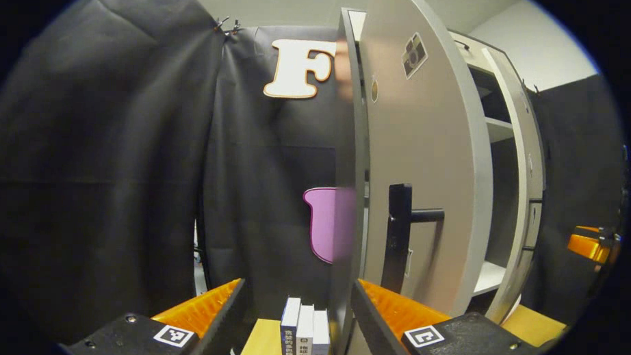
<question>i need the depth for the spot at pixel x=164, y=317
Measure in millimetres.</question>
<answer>67 mm from the camera.</answer>
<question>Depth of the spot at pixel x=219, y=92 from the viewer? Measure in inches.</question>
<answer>The depth is 24.7 in.</answer>
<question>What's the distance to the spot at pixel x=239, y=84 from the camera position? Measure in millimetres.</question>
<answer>Depth: 650 mm.</answer>
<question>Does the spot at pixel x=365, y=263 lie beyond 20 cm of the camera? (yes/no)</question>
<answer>Yes.</answer>
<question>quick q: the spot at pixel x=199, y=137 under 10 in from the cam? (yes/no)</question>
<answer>No.</answer>
